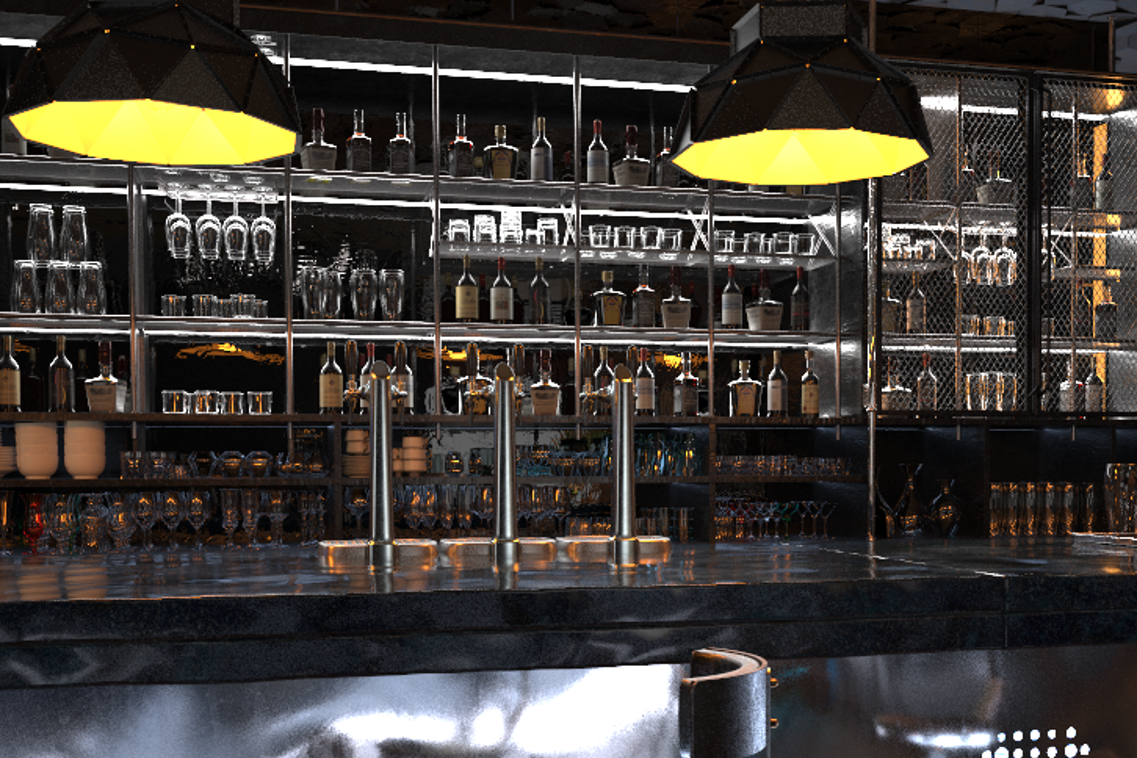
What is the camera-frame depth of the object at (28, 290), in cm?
530.6
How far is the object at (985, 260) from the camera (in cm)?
629.9
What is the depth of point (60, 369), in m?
5.178
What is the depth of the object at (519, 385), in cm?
568.6
